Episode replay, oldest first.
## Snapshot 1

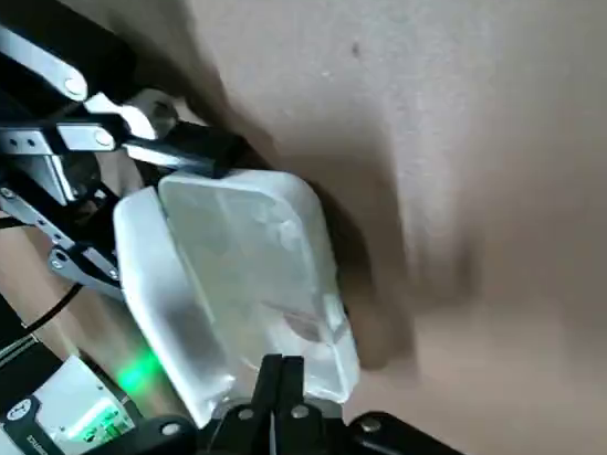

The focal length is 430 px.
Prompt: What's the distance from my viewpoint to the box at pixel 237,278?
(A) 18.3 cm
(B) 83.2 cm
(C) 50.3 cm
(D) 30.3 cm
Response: (A)

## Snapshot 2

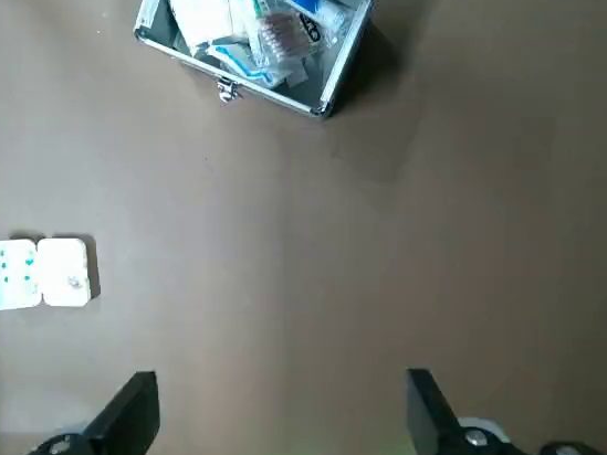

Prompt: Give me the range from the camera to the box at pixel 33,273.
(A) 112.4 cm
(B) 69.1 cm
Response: (B)

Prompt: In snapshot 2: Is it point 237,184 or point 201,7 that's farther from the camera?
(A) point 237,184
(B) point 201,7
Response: (A)

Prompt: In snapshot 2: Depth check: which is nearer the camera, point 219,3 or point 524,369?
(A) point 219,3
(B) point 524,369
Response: (A)

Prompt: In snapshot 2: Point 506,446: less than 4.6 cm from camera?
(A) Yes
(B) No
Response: (B)

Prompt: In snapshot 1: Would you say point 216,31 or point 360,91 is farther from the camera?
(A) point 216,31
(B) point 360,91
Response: (A)

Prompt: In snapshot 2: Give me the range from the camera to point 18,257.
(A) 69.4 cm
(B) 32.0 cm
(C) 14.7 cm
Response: (A)

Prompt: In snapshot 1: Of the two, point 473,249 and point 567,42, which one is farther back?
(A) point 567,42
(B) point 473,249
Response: (B)

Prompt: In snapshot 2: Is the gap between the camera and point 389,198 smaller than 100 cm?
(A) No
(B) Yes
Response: (B)

